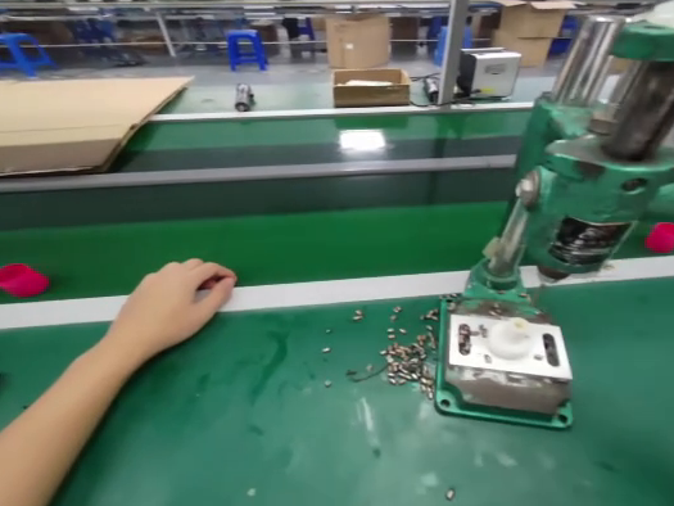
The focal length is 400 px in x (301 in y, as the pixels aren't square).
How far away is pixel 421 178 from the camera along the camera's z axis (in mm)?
1176

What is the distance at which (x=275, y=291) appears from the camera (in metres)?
0.501

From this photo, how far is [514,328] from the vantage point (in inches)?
13.51

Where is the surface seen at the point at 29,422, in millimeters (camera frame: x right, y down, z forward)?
(-221, 158, 353)

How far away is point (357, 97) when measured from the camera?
93.6 centimetres

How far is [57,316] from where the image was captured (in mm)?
435

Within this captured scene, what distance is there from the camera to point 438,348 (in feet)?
1.365

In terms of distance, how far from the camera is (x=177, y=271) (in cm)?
47.8

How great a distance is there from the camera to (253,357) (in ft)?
1.422

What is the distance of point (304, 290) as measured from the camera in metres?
0.504
